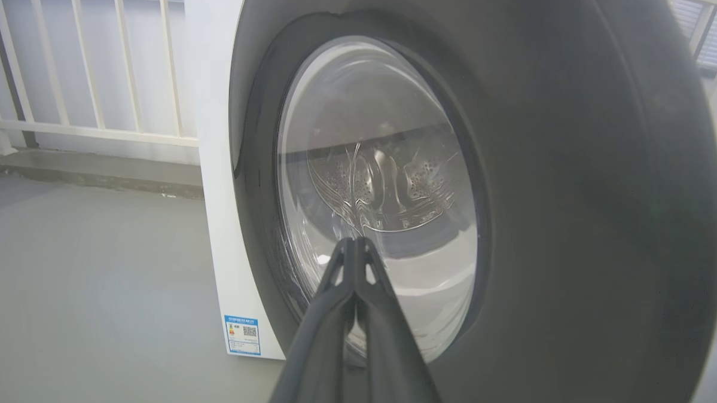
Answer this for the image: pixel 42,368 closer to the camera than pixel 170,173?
Yes.
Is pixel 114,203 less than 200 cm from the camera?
Yes.
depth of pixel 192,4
The range from the camera to pixel 192,4 is 34.0 cm.
